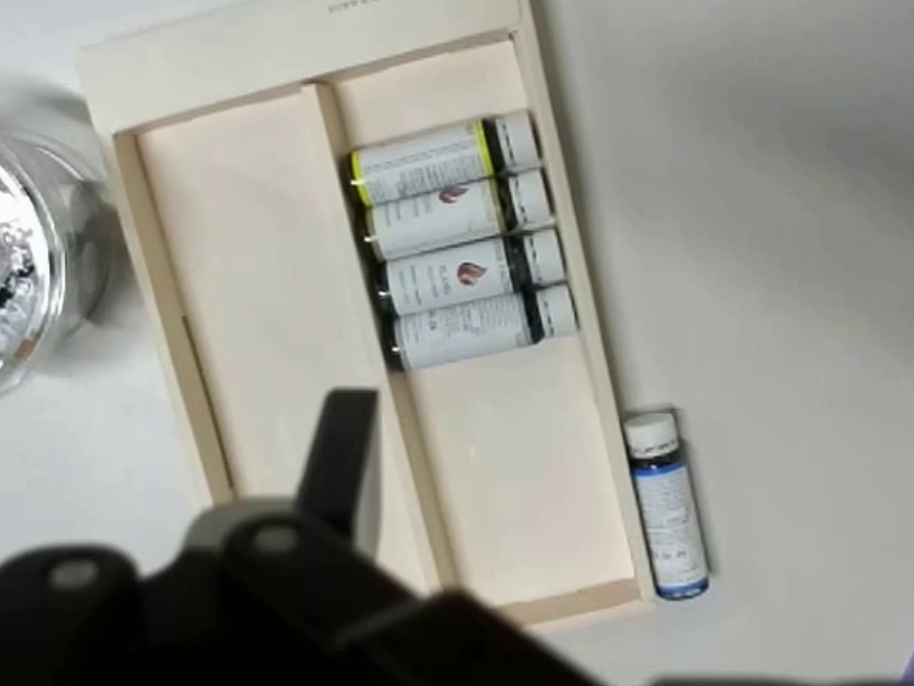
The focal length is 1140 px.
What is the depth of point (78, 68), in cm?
46.5
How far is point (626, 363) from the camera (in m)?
0.499
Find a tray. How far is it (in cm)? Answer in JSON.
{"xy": [239, 257], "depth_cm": 49.5}
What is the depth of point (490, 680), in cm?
8.8
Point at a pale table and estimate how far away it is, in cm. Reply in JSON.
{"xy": [815, 364], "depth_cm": 49.4}
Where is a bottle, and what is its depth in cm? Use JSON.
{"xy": [671, 519], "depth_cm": 50.3}
